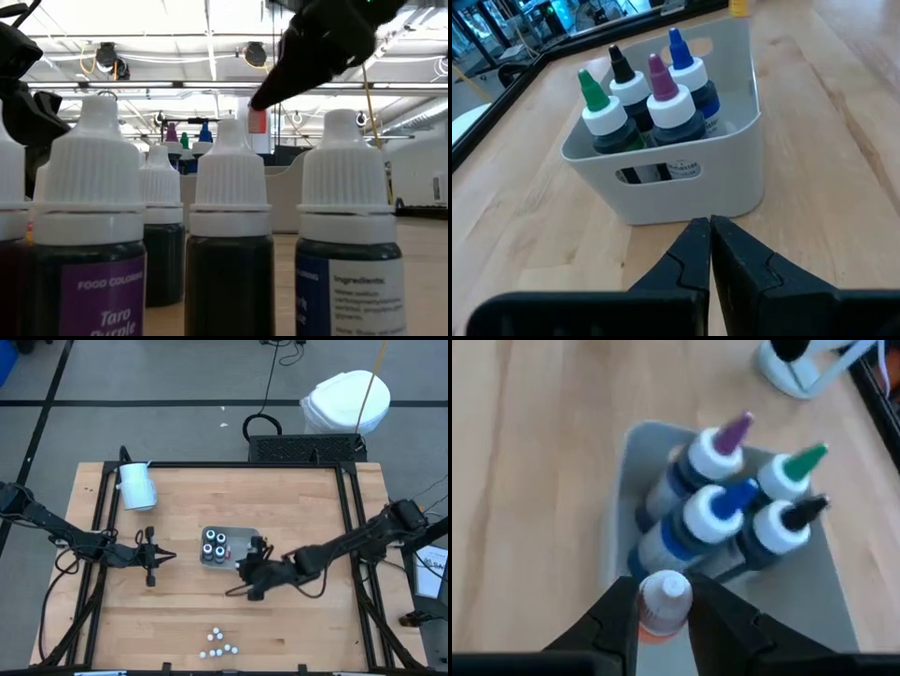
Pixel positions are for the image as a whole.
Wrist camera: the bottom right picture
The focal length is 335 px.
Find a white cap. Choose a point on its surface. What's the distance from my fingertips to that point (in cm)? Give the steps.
Where the fingertips would meet: at (662, 584), depth ≈ 10.9 cm
White cap: at (665, 591), depth ≈ 9.1 cm
Ahead = object depth − fingertip depth = 9.1 − 10.9 = -1.8 cm
Right of the fingertips ≈ -0.1 cm
Down from the fingertips ≈ -0.1 cm
Distance = √(ahead² + right² + down²) = √((-1.8)² + (-0.1)² + (-0.1)²) = 1.8 cm
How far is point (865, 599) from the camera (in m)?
0.32
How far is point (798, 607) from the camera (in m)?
0.23
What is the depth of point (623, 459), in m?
0.20
